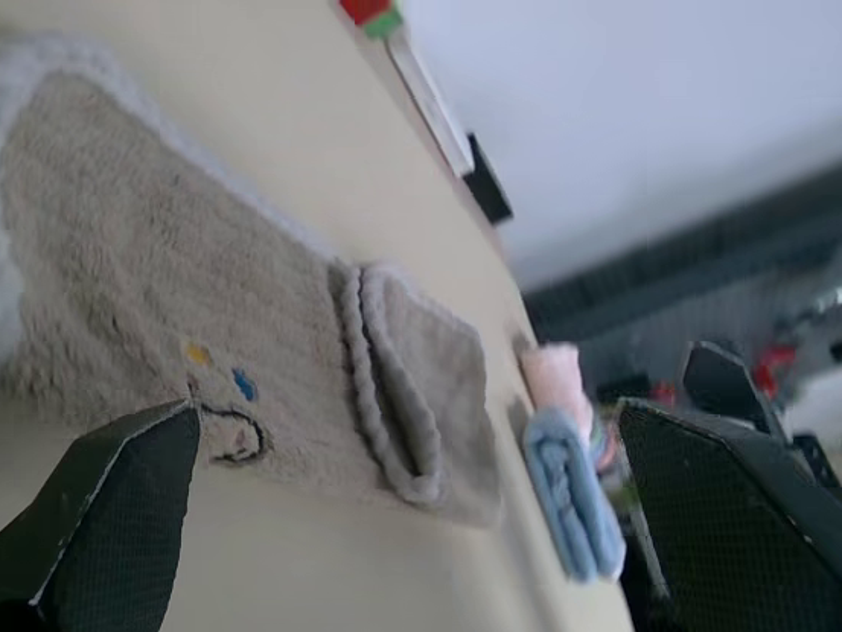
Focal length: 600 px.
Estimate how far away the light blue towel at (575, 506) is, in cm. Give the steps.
Actual size ≈ 15.7 cm
Endpoints: (537, 411), (603, 575)
Size in pixels = √((603 − 537)² + (575 − 411)²) = 177 px
Distance from the camera = focal length × actual size ÷ size in pixels = 600 × 15.7 ÷ 177 = 53.2 cm
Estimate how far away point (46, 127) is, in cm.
13.7
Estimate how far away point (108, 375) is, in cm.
12.5
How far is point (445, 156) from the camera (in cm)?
77.8
